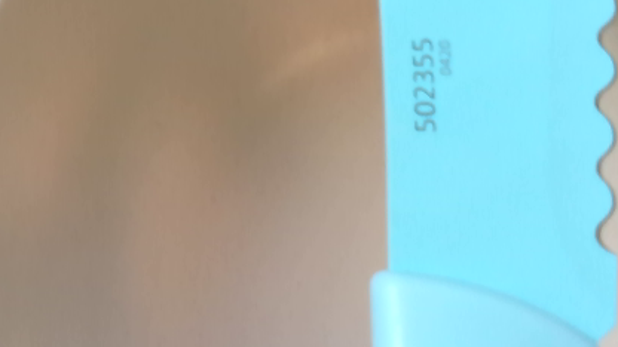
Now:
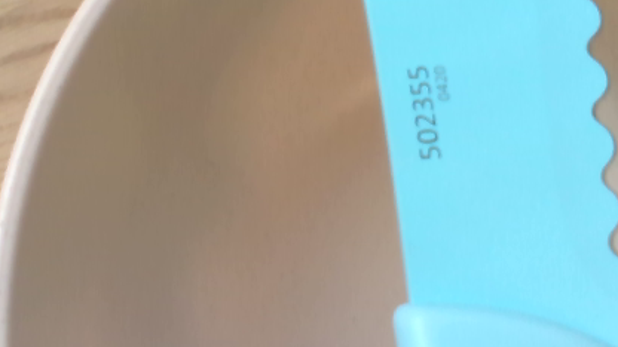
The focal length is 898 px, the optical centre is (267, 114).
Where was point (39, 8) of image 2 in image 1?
out of view
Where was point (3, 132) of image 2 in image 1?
out of view
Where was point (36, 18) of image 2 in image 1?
out of view
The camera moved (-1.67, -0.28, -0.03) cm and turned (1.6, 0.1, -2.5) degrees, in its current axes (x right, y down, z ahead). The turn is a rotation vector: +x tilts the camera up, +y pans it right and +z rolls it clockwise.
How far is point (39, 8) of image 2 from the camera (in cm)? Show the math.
In image 1: out of view, so can't triangulate
Estimated depth: about 23.4 cm
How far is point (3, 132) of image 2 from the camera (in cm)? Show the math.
In image 1: out of view, so can't triangulate
Estimated depth: about 22.7 cm
